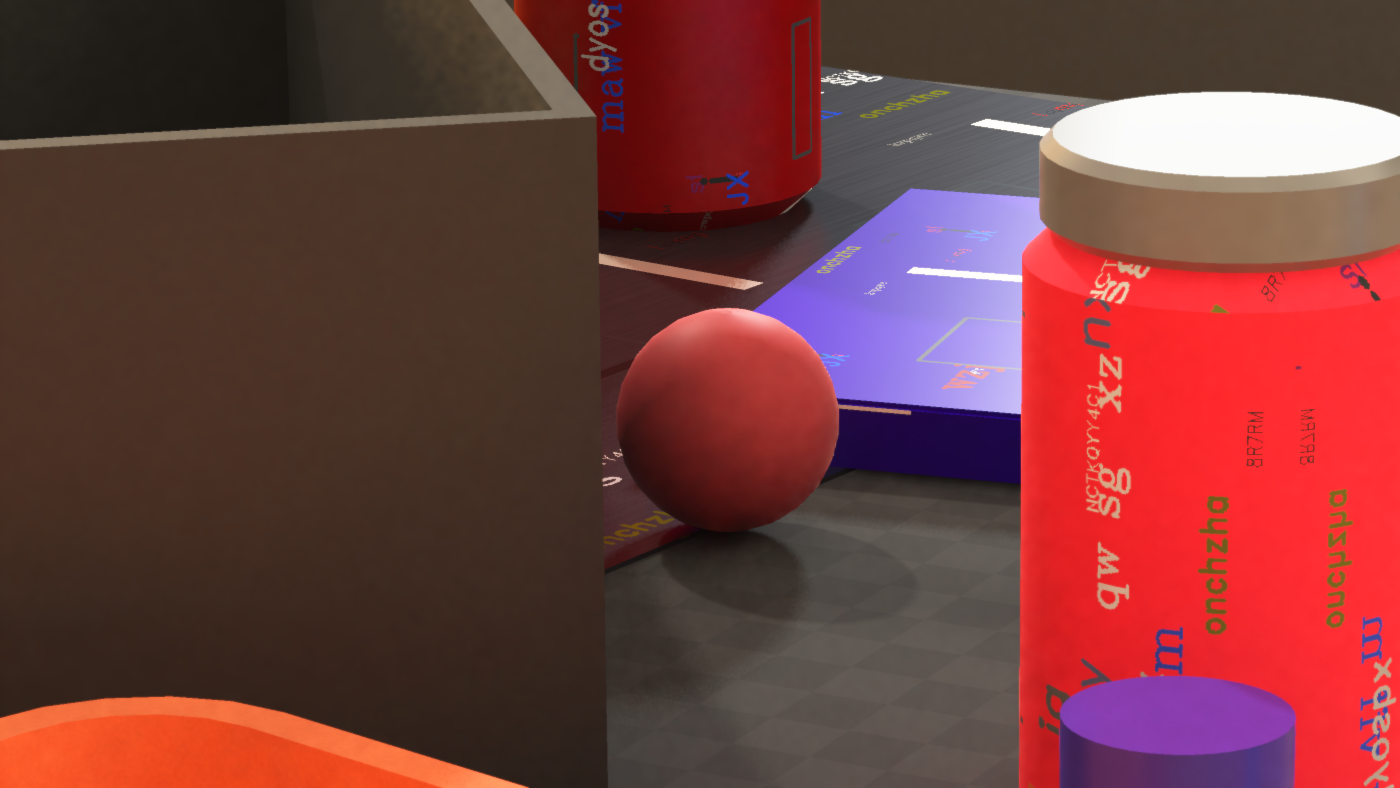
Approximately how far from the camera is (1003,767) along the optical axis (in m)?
0.897

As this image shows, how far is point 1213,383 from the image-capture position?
0.801 metres

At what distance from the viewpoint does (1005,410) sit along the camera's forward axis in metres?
1.049

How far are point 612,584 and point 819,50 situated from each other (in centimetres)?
29.3

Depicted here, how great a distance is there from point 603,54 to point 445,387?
0.398m

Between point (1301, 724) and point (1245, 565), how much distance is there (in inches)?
1.09

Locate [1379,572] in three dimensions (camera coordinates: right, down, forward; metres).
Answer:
(0.104, 0.027, 0.816)

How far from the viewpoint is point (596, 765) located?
863mm

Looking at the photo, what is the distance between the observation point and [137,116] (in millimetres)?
1202

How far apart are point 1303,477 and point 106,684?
19.3 cm

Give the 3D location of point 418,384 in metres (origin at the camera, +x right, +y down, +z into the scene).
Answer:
(-0.045, -0.002, 0.840)

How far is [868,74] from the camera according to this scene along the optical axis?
140.4 centimetres

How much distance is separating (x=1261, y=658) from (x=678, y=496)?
215 millimetres

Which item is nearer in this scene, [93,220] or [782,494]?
[93,220]

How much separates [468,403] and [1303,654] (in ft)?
0.452

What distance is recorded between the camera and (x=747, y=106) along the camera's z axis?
123.6cm

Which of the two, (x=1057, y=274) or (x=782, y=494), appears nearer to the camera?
(x=1057, y=274)

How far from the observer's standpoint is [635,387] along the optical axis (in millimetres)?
1008

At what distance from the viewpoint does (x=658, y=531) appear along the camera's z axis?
3.355 ft

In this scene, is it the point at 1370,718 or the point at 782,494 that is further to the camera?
the point at 782,494

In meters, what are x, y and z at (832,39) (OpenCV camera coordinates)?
(0.097, -0.260, 3.891)
